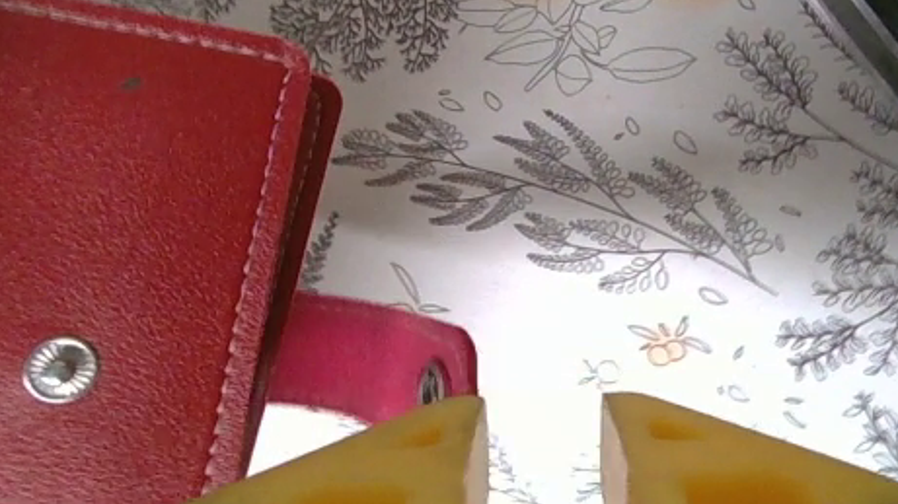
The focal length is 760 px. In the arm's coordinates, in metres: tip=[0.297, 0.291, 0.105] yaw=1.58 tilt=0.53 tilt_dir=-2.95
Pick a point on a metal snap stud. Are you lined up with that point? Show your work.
Metal snap stud: at (59, 368)
Going straight down, the gripper lands at: (581, 317)
Error right in the picture ~ -0.064 m
Error up in the picture ~ 0.007 m (measured parallel to the ground, though from here the point appears below the landing spot)
Picture right, in the arm's axes = (cos(yaw), sin(yaw)) = (cos(1.58), sin(1.58)) = (-0.009, 1.000)
Picture up, in the arm's axes = (-sin(yaw), cos(yaw)) = (-1.000, -0.009)
Move = error right * picture right + error up * picture up = -0.064 * (-0.009, 1.000) + 0.007 * (-1.000, -0.009) = (-0.006, -0.064) m
Goal = tip + move = (0.297, 0.291) + (-0.006, -0.064) = (0.291, 0.227) m
Distance to move = sqrt((-0.006)**2 + (-0.064)**2) = 0.064 m
Lined up (within 0.02 m)? 0.064 >= 0.02, so no
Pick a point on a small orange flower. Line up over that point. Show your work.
Small orange flower: at (667, 345)
Going straight down, the gripper lands at: (581, 317)
Error right in the picture ~ 0.020 m
Error up in the picture ~ -0.007 m
Picture right, in the arm's axes = (cos(yaw), sin(yaw)) = (cos(1.58), sin(1.58)) = (-0.009, 1.000)
Picture up, in the arm's axes = (-sin(yaw), cos(yaw)) = (-1.000, -0.009)
Move = error right * picture right + error up * picture up = 0.020 * (-0.009, 1.000) + (-0.007) * (-1.000, -0.009) = (0.007, 0.020) m
Goal = tip + move = (0.297, 0.291) + (0.007, 0.020) = (0.304, 0.311) m
Distance to move = sqrt(0.007**2 + 0.020**2) = 0.021 m
Lined up already (within 0.02 m)? 0.021 >= 0.02, so no
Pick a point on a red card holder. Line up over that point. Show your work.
Red card holder: at (115, 164)
Going straight down, the gripper lands at: (581, 317)
Error right in the picture ~ -0.059 m
Error up in the picture ~ 0.034 m
Picture right, in the arm's axes = (cos(yaw), sin(yaw)) = (cos(1.58), sin(1.58)) = (-0.009, 1.000)
Picture up, in the arm's axes = (-sin(yaw), cos(yaw)) = (-1.000, -0.009)
Move = error right * picture right + error up * picture up = -0.059 * (-0.009, 1.000) + 0.034 * (-1.000, -0.009) = (-0.033, -0.059) m
Goal = tip + move = (0.297, 0.291) + (-0.033, -0.059) = (0.264, 0.232) m
Distance to move = sqrt((-0.033)**2 + (-0.059)**2) = 0.068 m
Lined up already (within 0.02 m)? 0.068 >= 0.02, so no
